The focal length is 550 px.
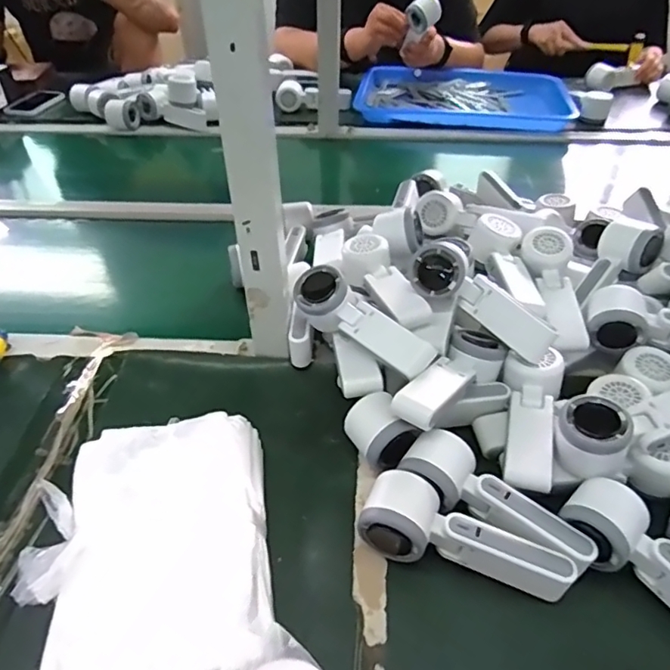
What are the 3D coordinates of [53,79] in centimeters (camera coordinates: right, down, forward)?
(-72.7, -65.9, 141.4)

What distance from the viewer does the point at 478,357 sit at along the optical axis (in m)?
0.559

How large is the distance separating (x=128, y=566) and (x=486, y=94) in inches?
50.29

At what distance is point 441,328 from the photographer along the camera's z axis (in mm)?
566

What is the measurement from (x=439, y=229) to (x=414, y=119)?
0.538m

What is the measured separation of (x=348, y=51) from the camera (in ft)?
4.277

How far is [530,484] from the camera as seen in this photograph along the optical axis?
47.0 centimetres

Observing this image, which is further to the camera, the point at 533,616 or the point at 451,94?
the point at 451,94

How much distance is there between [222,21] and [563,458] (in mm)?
448

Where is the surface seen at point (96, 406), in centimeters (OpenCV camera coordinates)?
(-25.3, 7.6, 58.1)

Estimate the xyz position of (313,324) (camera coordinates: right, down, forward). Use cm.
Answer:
(-2.4, -1.2, 61.9)

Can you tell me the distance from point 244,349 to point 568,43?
131.7 centimetres

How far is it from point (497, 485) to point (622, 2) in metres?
1.586

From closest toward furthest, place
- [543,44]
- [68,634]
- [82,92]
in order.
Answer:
[68,634], [82,92], [543,44]

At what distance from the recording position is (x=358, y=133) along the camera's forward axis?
118.8 cm

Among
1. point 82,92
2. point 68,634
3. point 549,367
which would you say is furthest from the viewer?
point 82,92

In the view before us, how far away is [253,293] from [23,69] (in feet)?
4.034

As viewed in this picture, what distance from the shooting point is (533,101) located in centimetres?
127.0

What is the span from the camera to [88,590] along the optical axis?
394 mm

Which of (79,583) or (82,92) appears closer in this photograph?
(79,583)

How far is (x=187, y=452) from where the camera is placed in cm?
48.9

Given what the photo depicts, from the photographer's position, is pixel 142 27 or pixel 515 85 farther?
pixel 142 27

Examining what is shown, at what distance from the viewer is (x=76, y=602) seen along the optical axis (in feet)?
1.274
